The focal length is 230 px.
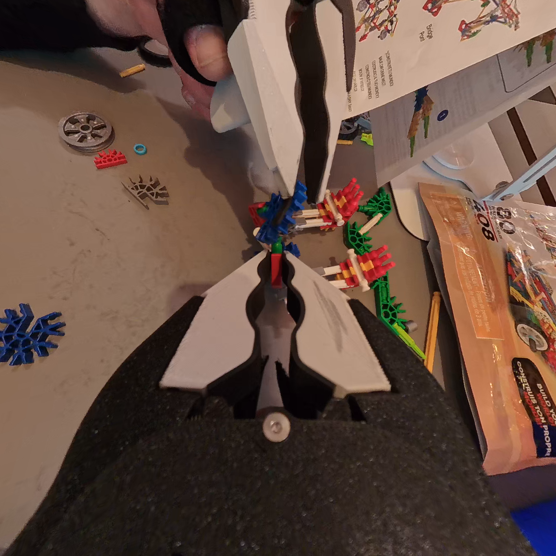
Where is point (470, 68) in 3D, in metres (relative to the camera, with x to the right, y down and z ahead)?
(0.124, -0.136, 0.151)

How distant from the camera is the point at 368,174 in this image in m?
0.24

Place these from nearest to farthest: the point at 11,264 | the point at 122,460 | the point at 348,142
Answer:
the point at 122,460 → the point at 11,264 → the point at 348,142

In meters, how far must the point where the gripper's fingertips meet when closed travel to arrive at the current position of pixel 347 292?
0.08

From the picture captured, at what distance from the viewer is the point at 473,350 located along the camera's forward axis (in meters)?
0.18

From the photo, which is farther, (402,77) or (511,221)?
(511,221)

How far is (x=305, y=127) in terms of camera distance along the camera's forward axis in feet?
0.41

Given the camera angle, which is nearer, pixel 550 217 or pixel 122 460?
pixel 122 460

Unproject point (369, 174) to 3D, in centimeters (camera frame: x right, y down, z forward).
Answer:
(9.7, -10.9, 24.5)

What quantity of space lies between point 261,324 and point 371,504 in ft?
0.47

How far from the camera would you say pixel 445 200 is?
9.36 inches

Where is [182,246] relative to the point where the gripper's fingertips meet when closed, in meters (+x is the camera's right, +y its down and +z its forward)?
(-0.077, -0.010, 0.034)

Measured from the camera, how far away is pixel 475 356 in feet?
0.59

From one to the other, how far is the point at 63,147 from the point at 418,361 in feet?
0.92

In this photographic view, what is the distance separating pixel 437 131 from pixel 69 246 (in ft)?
0.91

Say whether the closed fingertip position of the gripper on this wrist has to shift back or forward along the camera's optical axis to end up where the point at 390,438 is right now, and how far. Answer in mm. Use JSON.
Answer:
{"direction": "back", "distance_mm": 103}

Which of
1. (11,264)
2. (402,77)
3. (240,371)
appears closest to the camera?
(240,371)

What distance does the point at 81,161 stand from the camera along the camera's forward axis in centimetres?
19.0

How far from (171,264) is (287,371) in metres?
0.12

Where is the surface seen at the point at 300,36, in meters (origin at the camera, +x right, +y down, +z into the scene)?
(0.011, -0.122, 0.118)

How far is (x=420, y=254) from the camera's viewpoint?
22.7 centimetres

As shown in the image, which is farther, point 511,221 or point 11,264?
point 511,221

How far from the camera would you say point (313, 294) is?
3.85 inches

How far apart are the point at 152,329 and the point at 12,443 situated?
9.1cm

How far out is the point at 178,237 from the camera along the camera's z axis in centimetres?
18.8

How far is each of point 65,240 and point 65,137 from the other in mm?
88

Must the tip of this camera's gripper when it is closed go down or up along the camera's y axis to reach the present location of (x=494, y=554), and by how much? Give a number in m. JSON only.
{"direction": "down", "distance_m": 0.058}
